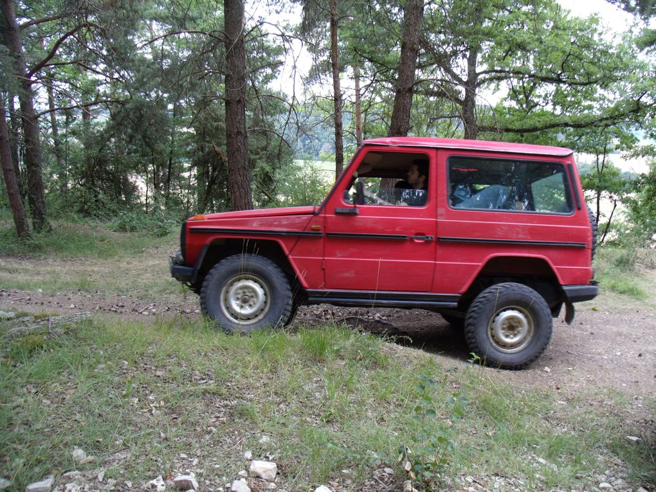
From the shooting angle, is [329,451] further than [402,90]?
No

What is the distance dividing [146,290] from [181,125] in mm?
13383

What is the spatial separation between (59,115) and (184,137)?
6192 millimetres

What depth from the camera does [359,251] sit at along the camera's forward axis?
504 cm

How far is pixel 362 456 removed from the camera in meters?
3.00

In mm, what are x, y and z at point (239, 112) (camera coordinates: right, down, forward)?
(-1670, -2526, 9172)

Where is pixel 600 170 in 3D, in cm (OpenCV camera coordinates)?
(1066, -297, 1902)

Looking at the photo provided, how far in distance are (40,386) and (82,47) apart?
12311 millimetres

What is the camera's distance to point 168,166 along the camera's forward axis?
21.5m

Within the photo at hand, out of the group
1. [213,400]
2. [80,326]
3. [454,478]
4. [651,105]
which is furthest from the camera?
[651,105]

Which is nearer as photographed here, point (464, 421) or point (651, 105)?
point (464, 421)

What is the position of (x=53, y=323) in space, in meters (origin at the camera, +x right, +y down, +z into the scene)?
(-2.41, 0.68, 4.26)

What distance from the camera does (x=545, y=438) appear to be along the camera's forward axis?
3.47 metres

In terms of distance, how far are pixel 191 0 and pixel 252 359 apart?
357 inches

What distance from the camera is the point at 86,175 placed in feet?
64.2

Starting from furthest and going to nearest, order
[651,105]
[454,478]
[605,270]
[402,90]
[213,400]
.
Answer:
[651,105]
[605,270]
[402,90]
[213,400]
[454,478]

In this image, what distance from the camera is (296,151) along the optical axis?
11.7 metres

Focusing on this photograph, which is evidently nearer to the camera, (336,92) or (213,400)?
(213,400)

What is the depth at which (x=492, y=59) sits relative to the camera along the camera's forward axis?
47.8ft

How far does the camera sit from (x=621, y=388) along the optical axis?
15.5ft

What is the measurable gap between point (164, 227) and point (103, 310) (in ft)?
33.9

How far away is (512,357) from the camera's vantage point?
507 centimetres

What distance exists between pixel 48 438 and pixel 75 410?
302 millimetres
